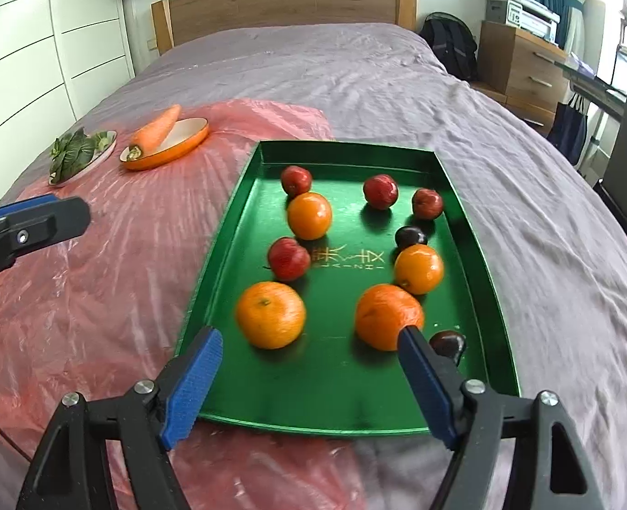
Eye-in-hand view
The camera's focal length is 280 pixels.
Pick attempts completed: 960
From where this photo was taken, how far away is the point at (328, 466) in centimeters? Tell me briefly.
It's roughly 12.2 cm from the lens.
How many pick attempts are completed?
960 pick attempts
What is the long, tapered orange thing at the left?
It is a carrot.
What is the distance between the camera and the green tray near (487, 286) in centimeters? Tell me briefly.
It's roughly 18.6 cm from the lens.
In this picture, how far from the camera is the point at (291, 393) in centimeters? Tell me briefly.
16.5 cm or so.
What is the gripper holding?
The gripper isn't holding anything.
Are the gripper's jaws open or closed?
The jaws in the foreground are open.
